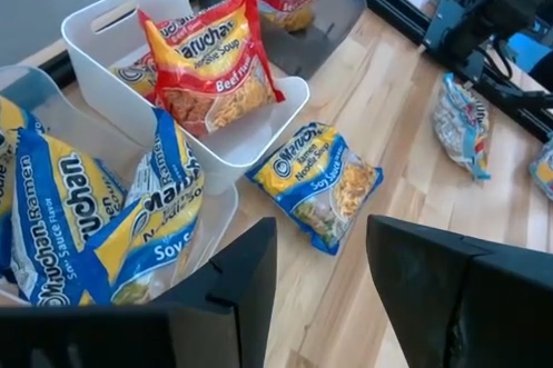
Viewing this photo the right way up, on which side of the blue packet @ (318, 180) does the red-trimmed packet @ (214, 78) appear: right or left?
left
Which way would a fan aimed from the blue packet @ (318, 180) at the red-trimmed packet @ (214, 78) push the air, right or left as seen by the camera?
left
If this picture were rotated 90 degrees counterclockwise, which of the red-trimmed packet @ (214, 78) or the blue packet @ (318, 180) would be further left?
the red-trimmed packet
